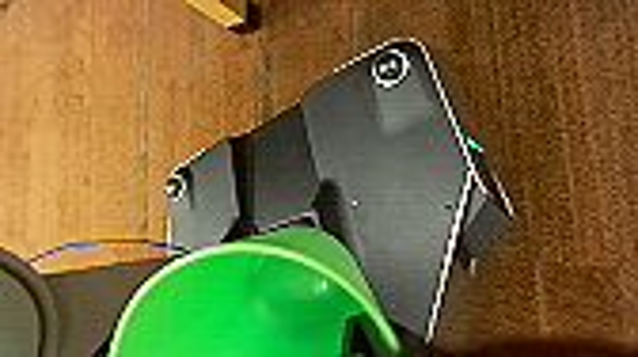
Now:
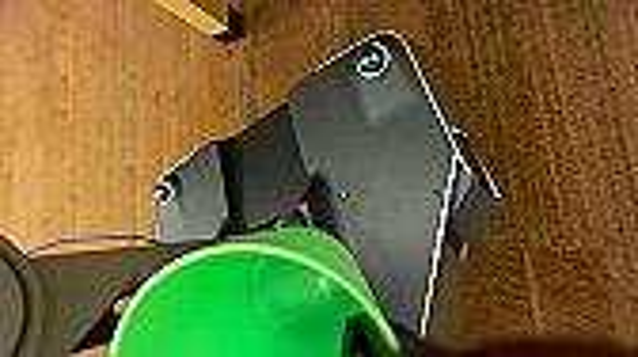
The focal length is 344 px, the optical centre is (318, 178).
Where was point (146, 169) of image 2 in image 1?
[159, 156]
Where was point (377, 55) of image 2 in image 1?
[396, 62]
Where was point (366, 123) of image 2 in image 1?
[381, 133]
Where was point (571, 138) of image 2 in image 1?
[593, 152]
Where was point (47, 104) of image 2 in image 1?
[64, 87]
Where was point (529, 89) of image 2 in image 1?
[552, 98]
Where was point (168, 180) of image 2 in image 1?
[180, 173]
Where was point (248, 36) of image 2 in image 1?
[264, 28]
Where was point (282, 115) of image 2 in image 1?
[297, 116]
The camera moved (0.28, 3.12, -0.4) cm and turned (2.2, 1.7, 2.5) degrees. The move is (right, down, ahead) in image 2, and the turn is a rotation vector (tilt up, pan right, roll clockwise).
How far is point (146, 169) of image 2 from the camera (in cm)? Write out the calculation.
Match in image 1: (159, 156)
Lens distortion: small
With the camera's turn undone = (159, 156) rotated by (-2.2, -1.7, -2.5) degrees = (146, 176)
Parallax in y = 176 − 169 = 7 px, too small to triangulate
Depth by eye ≈ 125.7 cm
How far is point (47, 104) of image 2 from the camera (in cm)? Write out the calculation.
Match in image 1: (64, 87)
Lens distortion: small
With the camera's turn undone = (64, 87) rotated by (-2.2, -1.7, -2.5) degrees = (47, 111)
Parallax in y = 111 − 104 = 7 px, too small to triangulate
Depth by eye ≈ 168.3 cm
